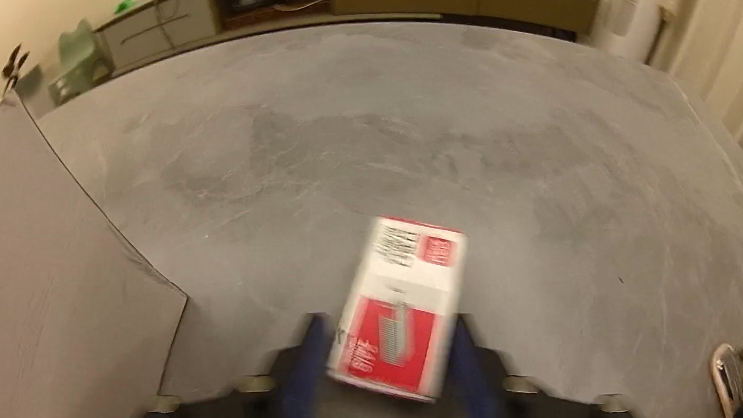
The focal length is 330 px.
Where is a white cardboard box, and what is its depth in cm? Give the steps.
Position in the image: (399, 315)
Endpoints: (348, 297), (454, 318)
Apparent size = √((454 − 348)² + (318 − 297)²) = 108 px
Physical size ≈ 4.0 cm
Depth = focal length × physical size ÷ apparent size = 330 × 4.0 ÷ 108 = 12.2 cm
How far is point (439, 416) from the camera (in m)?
0.108
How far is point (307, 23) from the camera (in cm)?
107.2
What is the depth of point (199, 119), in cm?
21.5
